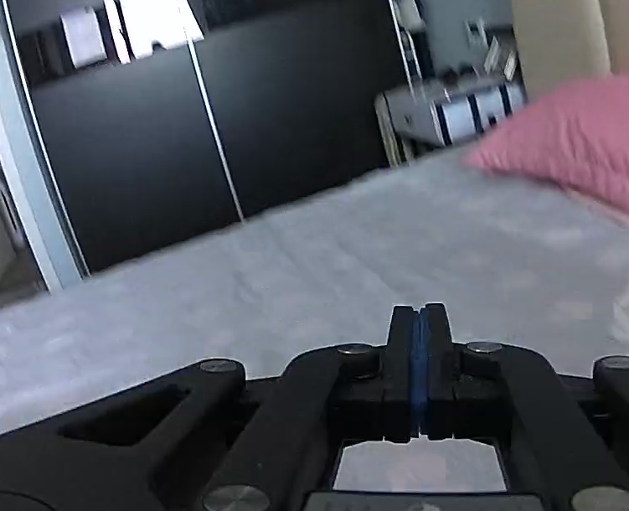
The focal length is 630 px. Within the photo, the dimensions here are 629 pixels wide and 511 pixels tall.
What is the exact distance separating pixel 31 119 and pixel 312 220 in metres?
1.42

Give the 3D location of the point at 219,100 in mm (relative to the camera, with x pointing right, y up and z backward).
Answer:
(-402, 627, -2504)

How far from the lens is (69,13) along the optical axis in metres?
2.23

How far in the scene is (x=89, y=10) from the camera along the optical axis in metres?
2.25

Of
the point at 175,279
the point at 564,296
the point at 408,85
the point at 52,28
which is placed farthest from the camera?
the point at 408,85

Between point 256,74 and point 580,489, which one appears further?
point 256,74

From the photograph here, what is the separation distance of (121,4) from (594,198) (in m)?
1.96

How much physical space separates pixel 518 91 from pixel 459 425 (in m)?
2.09

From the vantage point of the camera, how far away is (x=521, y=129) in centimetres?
136.9

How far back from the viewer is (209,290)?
1362 millimetres

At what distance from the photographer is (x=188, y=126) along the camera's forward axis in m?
2.50

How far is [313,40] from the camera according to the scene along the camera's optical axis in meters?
2.54

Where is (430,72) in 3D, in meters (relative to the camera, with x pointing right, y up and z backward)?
(0.518, 0.833, -2.723)

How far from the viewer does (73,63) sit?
90.53 inches

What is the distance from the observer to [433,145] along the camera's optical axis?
2091mm

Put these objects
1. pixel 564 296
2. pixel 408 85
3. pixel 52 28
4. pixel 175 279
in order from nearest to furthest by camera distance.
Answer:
pixel 564 296 < pixel 175 279 < pixel 52 28 < pixel 408 85

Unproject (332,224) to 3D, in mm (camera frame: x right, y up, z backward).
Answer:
(45, 75, -1534)

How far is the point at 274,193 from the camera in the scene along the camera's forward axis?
2.67 meters

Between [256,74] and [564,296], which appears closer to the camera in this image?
[564,296]

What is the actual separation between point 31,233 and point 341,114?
142.2cm

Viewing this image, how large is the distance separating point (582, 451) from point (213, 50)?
100.81 inches

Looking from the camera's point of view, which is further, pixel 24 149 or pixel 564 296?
pixel 24 149

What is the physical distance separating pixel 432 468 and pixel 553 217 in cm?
70.2
